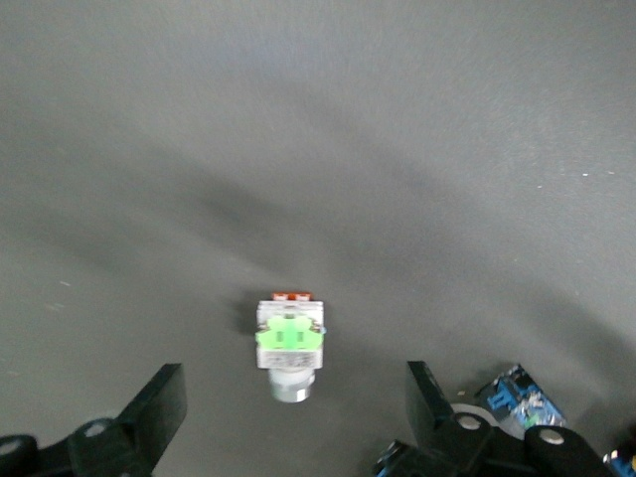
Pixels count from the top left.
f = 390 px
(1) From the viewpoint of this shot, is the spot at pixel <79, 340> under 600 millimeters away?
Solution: Yes
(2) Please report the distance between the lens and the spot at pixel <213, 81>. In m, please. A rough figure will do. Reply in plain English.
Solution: Seen from the camera, the spot at pixel <213, 81> lies at a depth of 0.19 meters.
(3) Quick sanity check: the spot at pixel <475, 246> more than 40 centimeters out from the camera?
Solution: No
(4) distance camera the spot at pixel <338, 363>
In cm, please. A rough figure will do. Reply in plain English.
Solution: The camera sees the spot at pixel <338, 363> at a depth of 26 centimeters.
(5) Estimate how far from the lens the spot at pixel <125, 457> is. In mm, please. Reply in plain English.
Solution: The spot at pixel <125, 457> lies at roughly 88 millimeters from the camera.
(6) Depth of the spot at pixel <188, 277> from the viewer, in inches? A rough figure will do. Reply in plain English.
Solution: The spot at pixel <188, 277> sits 9 inches from the camera.
